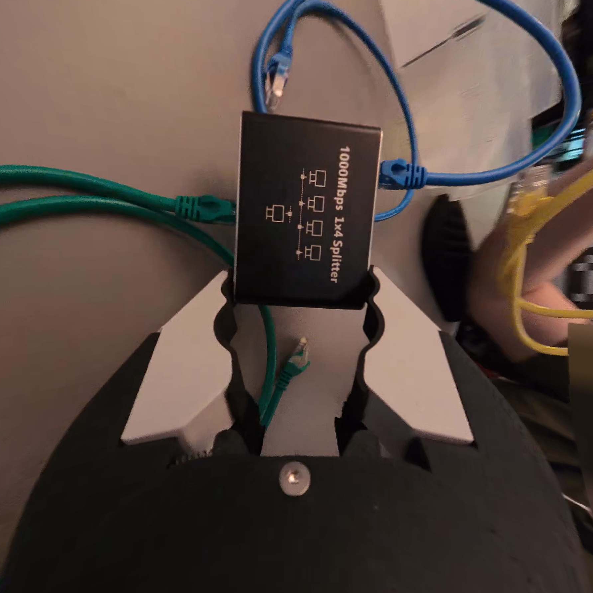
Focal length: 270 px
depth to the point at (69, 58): 10.9 centimeters
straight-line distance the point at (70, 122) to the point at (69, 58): 2.5 centimeters
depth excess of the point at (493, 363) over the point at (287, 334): 24.1 centimeters
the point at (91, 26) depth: 11.3 centimeters
